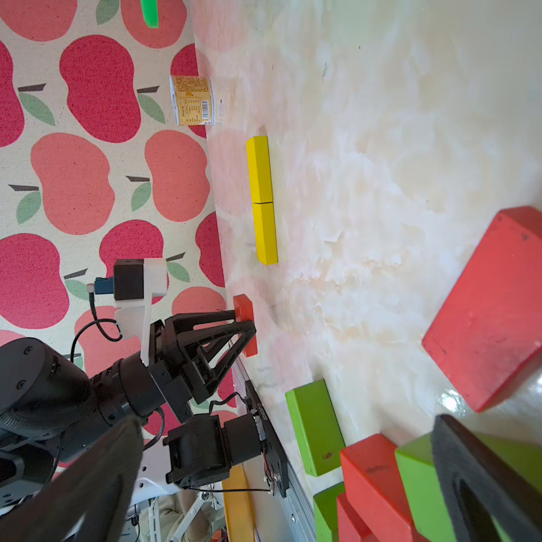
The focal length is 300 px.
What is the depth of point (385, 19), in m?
0.137
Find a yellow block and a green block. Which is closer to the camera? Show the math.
Yellow block: at (258, 143), depth ≈ 29.5 cm
Green block: at (309, 403), depth ≈ 24.9 cm
Depths: 24.9 < 29.5
Closer to the camera: green block
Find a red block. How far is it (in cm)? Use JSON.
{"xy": [535, 272], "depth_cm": 8.4}
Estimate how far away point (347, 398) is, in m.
0.226
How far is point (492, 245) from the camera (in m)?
0.093
